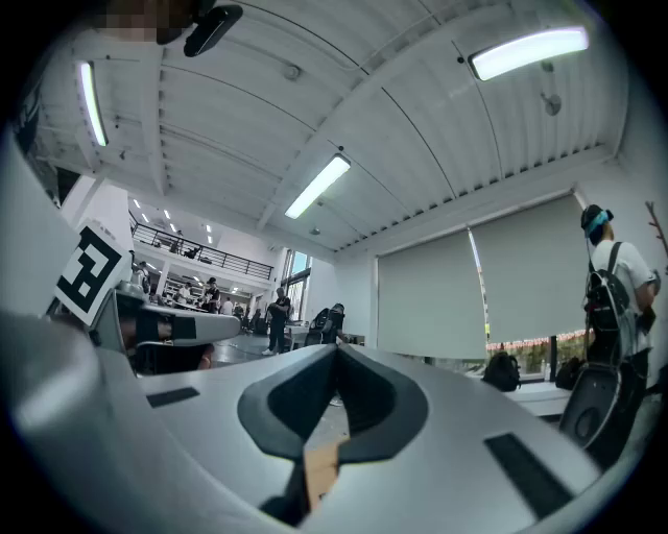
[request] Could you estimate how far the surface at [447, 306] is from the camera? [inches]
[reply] About 74.1 in
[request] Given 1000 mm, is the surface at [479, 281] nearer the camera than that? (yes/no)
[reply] No
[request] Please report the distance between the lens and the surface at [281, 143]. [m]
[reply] About 1.329 m
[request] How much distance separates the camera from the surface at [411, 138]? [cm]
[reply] About 121.0 cm
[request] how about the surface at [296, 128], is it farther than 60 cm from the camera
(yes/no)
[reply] Yes
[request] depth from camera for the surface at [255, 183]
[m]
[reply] About 1.840 m
